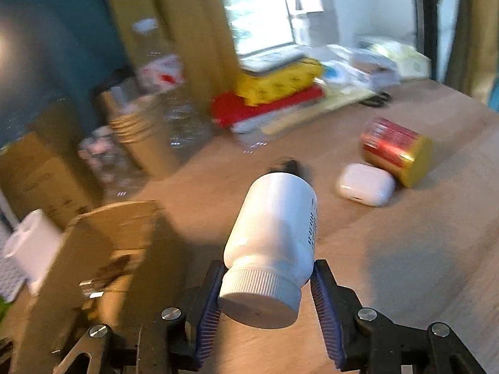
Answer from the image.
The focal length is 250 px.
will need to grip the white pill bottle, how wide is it 3.9 cm
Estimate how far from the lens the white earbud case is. 23.5 cm
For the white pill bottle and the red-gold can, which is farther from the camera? the red-gold can
